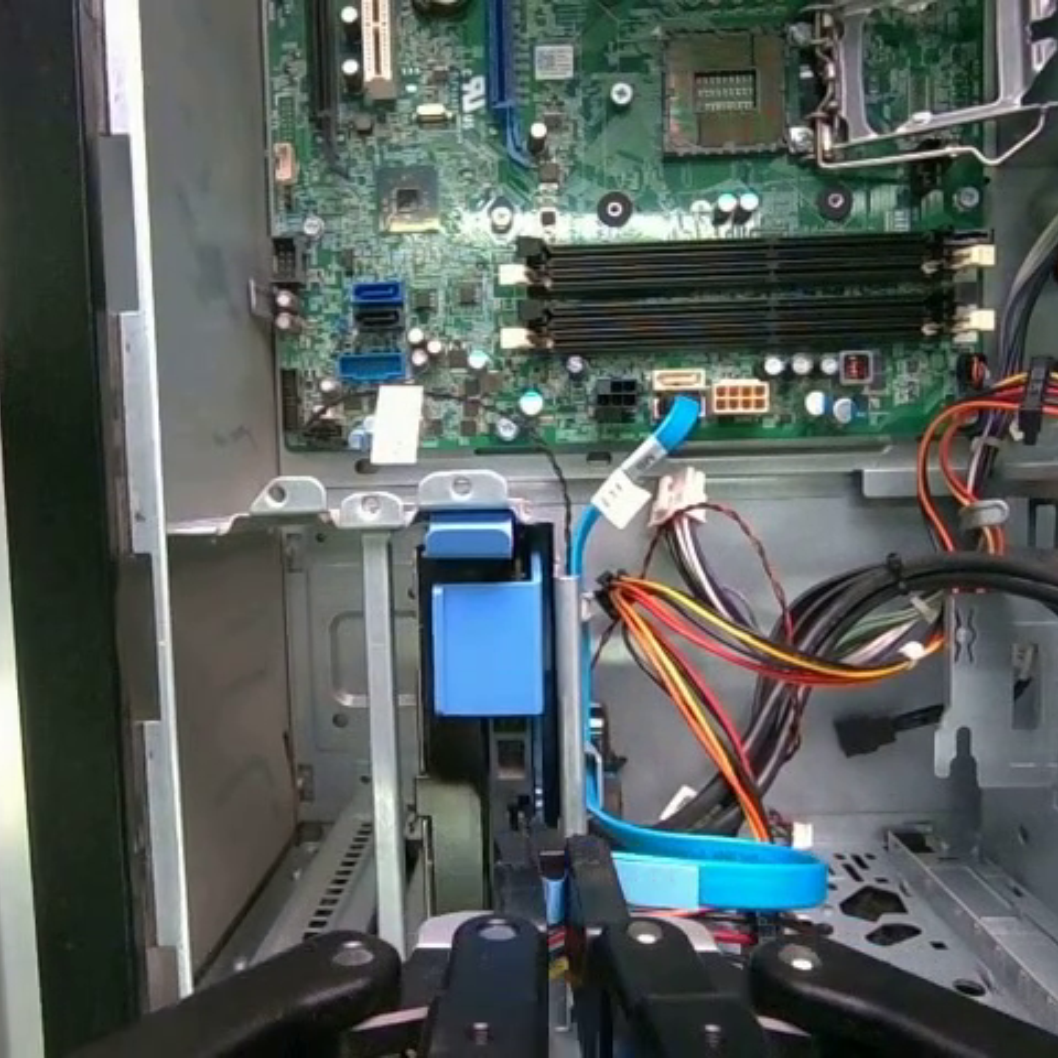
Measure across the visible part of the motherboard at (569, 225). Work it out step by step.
Physical span ≈ 24.2 cm
Edges: (274, 225), (984, 225)
Span in the image = 984 - 274 = 710 px
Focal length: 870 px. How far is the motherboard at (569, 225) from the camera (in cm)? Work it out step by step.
Depth = focal length · physical span / span in the image = 870 · 24.2 / 710 = 29.7 cm
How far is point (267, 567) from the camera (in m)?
0.305
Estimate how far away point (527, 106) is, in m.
0.297
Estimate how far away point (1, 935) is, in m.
0.349
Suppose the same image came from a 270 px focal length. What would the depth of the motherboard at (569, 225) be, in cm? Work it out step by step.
Depth = focal length · physical span / span in the image = 270 · 24.2 / 710 = 9.2 cm
